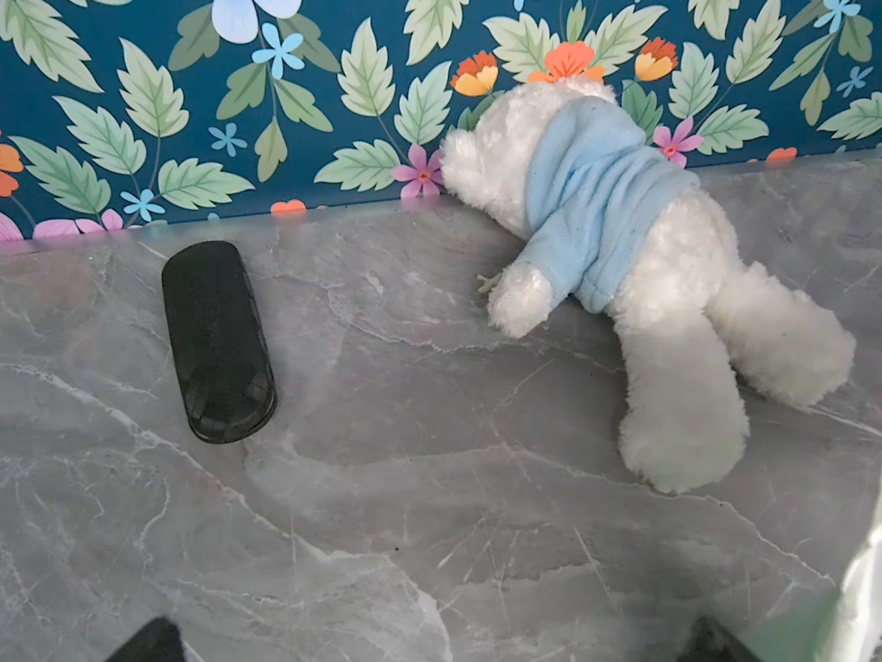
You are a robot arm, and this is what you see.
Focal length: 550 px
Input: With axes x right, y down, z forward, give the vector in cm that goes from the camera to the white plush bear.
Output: (16.3, -1.7, 34.7)
